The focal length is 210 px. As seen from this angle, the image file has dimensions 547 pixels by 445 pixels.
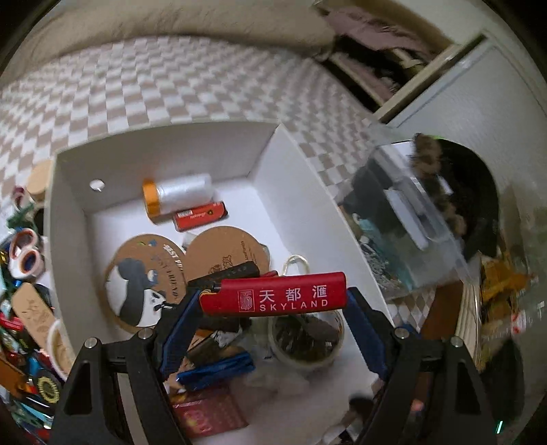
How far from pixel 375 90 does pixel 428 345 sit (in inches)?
43.01

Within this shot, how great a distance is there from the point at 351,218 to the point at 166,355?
340 millimetres

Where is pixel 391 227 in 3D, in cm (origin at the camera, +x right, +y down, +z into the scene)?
(17.9, -1.1, 27.7)

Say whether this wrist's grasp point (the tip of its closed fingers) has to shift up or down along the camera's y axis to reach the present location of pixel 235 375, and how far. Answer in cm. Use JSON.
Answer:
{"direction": "down", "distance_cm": 10.8}

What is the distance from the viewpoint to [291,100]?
498 mm

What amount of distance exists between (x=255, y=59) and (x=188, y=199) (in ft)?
2.148

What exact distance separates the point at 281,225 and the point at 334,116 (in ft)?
1.610

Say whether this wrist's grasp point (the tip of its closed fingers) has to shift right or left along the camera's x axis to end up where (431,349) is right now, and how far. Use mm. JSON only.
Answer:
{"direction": "right", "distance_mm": 68}

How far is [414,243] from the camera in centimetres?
24.3

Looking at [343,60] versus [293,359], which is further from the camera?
[343,60]

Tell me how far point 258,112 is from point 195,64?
0.262 m

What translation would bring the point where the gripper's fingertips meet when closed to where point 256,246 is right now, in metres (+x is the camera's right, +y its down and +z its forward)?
(-0.016, -0.020, 0.115)

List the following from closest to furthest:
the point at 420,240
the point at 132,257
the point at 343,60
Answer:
the point at 132,257, the point at 420,240, the point at 343,60

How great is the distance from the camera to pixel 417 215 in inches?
8.65

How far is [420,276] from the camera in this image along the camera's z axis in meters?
0.242

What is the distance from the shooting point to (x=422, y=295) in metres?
0.407

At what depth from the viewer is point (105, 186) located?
180 mm

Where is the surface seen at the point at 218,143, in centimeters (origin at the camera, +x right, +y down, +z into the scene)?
(-6.2, -10.8, 22.9)

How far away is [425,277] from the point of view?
9.21 inches

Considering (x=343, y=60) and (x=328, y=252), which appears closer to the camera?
(x=328, y=252)

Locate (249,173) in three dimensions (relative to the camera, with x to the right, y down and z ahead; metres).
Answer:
(-0.034, -0.096, 0.317)

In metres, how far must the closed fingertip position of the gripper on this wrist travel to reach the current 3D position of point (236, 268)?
0.097

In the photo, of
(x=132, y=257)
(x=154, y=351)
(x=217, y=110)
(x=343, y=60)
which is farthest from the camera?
(x=343, y=60)

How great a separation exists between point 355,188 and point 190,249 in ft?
0.863

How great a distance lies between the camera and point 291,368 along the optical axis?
0.197 meters

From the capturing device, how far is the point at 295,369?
7.70 inches

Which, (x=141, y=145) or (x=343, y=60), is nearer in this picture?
(x=141, y=145)
